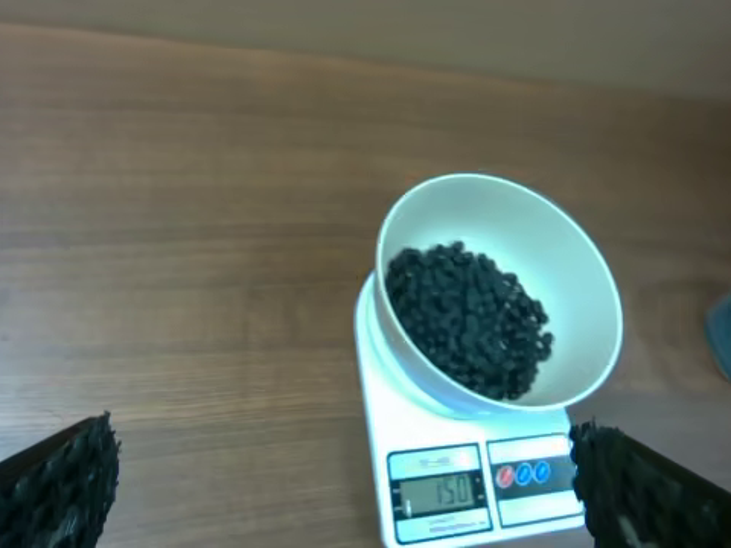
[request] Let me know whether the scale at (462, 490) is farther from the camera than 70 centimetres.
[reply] no
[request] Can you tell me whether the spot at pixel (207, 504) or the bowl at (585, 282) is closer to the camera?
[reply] spot at pixel (207, 504)
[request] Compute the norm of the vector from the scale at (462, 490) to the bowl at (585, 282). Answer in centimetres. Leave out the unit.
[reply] 16.8
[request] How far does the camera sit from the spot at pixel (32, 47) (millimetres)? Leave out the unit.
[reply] 444
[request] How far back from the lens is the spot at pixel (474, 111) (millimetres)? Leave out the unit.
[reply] 549
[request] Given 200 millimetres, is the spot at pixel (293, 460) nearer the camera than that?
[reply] no
